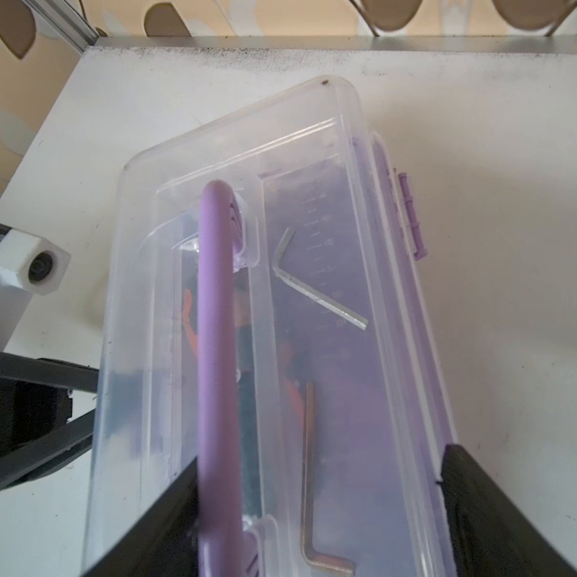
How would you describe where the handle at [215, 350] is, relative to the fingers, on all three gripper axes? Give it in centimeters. Left: 3.0 cm / up: 3.3 cm / forward: 0.8 cm.
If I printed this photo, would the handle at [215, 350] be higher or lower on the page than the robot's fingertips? Higher.
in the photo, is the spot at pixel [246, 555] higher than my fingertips No.
